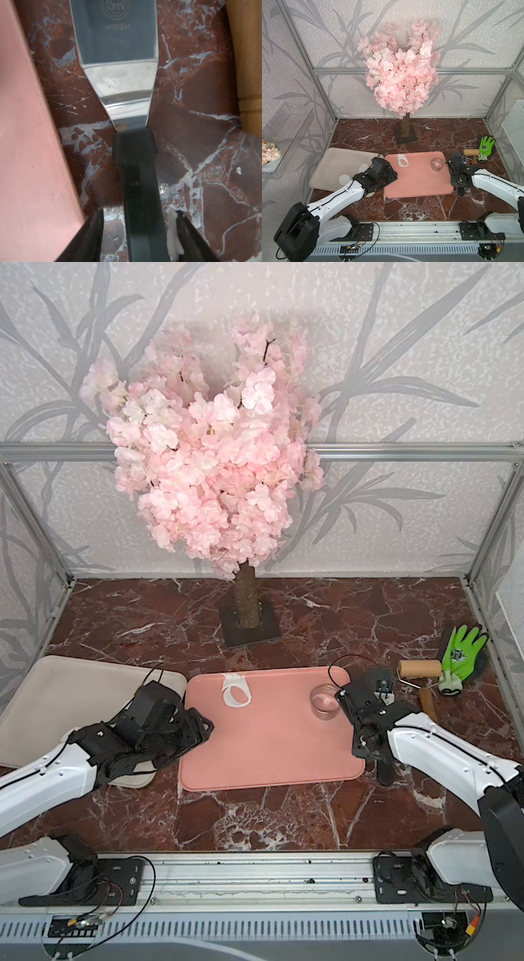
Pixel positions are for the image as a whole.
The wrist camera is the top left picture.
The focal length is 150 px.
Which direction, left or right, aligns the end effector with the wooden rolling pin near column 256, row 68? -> right
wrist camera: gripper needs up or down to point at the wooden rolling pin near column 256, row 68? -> up
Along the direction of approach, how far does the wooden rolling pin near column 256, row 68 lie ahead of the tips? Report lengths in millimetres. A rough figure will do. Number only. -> 56
